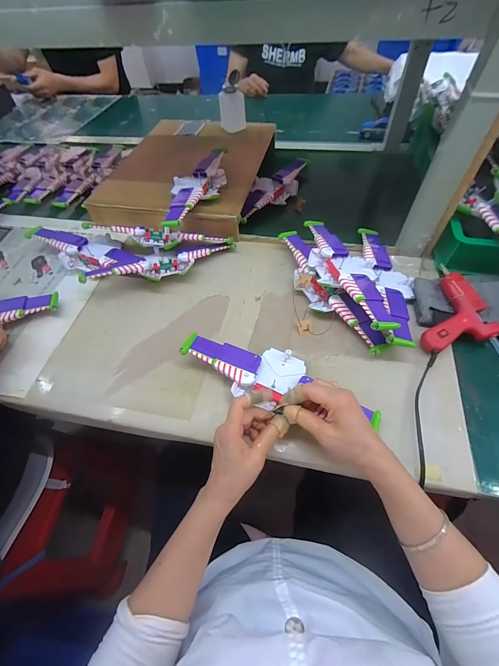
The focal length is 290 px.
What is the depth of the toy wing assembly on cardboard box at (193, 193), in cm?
61.5
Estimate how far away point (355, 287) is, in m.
0.468
